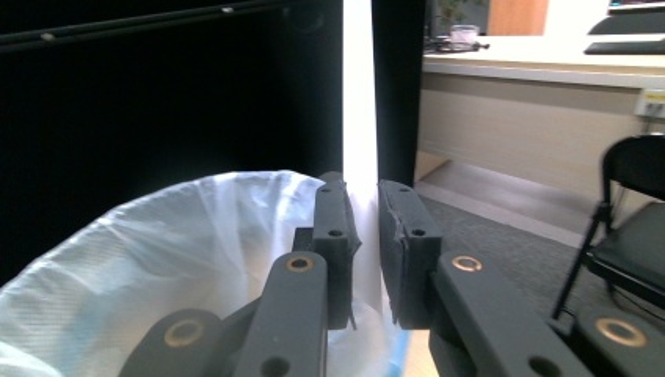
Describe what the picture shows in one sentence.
A dark gripper holds a long white object beside a bin lined with a translucent plastic bag, with a black chair and a pale desk in the background.
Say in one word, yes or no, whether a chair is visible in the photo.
Yes
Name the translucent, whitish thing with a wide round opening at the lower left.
A bin lined with a plastic bag
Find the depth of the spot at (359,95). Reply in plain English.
The camera sees the spot at (359,95) at a depth of 0.14 m.
